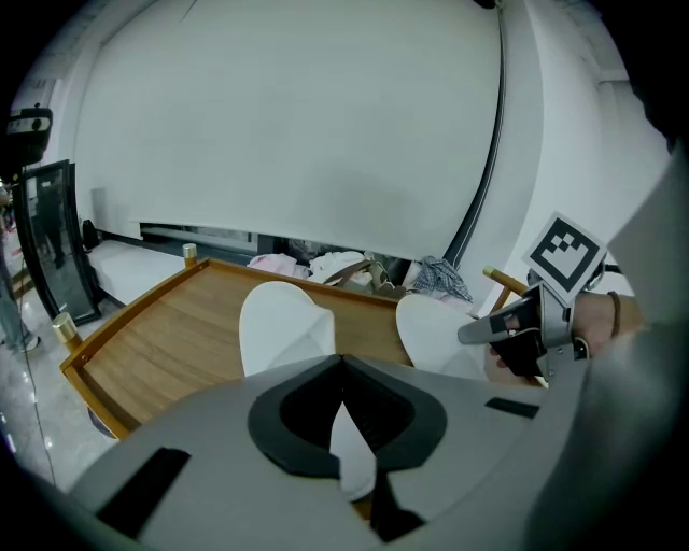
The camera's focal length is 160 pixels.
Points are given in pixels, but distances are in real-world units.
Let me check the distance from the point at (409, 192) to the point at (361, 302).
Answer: 54.6 cm.
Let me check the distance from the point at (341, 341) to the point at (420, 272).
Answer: 61.4 cm.
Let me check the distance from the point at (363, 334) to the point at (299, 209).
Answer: 53.9 cm.
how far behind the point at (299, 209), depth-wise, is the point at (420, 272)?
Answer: 9.7 cm.
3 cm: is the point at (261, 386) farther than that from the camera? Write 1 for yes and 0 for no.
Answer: 1
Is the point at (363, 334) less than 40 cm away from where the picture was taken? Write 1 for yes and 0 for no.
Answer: 1
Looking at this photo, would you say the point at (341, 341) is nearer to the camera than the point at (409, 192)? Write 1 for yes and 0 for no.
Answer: 1
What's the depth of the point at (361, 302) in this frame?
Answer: 29.3 cm.
